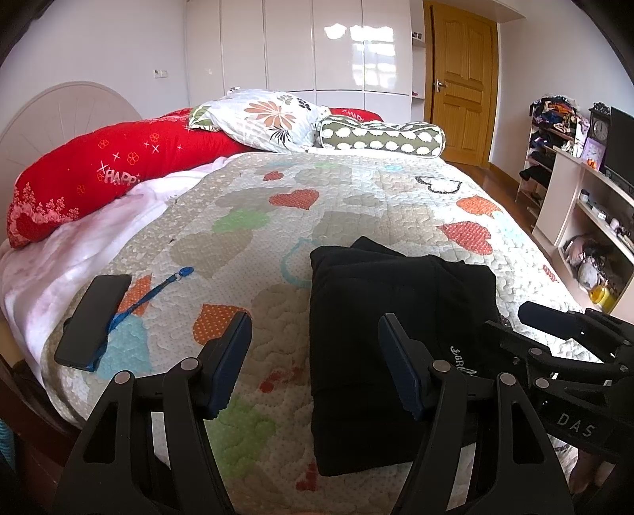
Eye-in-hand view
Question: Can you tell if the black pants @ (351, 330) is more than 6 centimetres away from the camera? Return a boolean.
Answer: True

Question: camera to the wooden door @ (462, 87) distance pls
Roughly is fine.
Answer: 191 centimetres

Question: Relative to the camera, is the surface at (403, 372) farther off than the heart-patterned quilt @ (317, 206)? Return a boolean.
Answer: False

